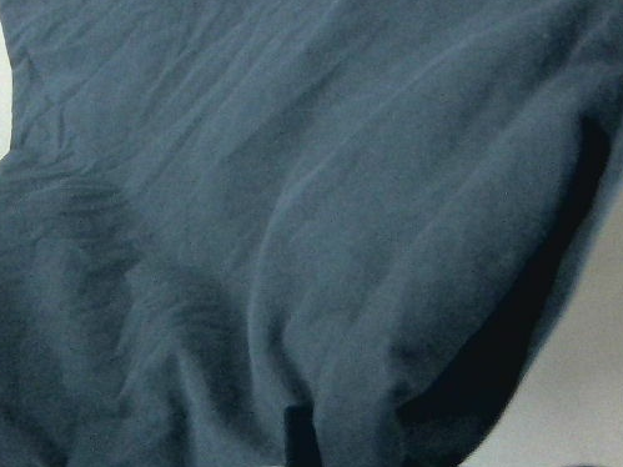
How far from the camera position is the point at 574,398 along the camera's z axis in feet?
0.73

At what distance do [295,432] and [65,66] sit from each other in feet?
0.79

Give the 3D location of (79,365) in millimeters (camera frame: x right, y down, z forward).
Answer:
(-106, 60, 258)

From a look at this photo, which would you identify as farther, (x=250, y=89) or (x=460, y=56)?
(x=250, y=89)

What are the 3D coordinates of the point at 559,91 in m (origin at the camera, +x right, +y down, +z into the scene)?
(0.062, -0.036, 0.149)

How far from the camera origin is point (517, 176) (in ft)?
0.46

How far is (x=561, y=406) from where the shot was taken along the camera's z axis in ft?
0.73

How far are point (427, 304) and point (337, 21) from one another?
12.1cm

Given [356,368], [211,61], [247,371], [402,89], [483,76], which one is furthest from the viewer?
[211,61]

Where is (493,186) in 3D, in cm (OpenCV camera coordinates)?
(4.4, -1.1, 14.1)

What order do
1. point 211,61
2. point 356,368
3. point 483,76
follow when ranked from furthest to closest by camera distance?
1. point 211,61
2. point 483,76
3. point 356,368

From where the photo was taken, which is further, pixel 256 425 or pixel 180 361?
pixel 180 361

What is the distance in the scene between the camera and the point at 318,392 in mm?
140

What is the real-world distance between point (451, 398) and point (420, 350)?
0.059ft

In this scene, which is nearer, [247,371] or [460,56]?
[460,56]

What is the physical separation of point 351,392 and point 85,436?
0.540 feet

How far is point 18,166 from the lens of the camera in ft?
1.01

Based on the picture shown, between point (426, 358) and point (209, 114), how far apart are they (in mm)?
153

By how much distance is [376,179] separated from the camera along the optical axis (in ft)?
0.58

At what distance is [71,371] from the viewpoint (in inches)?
10.17

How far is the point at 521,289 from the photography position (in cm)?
14.1

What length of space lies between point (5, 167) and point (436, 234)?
0.869 ft

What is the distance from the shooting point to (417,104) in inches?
6.89
